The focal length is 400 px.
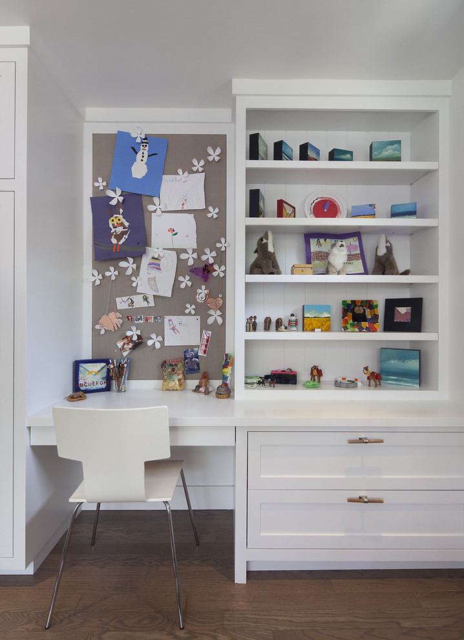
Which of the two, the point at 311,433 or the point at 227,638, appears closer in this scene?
the point at 227,638

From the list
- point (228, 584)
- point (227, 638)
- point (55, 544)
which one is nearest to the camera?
point (227, 638)

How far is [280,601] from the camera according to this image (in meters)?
1.71

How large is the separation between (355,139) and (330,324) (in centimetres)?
116

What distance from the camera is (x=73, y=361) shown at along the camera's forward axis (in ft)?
7.73

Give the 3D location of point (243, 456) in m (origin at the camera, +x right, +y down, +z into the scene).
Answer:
(0.06, 0.63, 1.83)

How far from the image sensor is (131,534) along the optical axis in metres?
2.23

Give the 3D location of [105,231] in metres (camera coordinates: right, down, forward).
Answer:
(-0.78, -0.54, 2.46)

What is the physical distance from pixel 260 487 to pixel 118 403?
0.87m

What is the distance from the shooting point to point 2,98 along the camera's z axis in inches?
70.7

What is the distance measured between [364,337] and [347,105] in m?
1.26

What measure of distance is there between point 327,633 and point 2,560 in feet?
4.72

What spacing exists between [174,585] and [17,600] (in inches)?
26.3

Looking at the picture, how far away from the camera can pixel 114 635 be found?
1.52m

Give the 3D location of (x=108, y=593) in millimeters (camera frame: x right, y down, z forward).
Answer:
(-540, 1200, 1744)

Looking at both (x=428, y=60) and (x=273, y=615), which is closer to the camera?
(x=273, y=615)

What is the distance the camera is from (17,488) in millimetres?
1800

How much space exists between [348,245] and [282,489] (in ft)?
4.71

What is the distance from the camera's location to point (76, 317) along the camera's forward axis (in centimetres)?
240

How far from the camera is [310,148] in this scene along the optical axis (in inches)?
89.4

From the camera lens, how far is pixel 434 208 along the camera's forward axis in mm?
2221

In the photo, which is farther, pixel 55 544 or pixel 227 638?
pixel 55 544

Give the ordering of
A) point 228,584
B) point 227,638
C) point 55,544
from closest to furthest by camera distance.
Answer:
point 227,638 → point 228,584 → point 55,544
